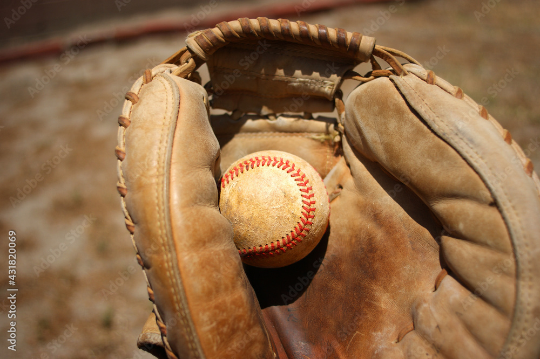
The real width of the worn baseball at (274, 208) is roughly 7cm.
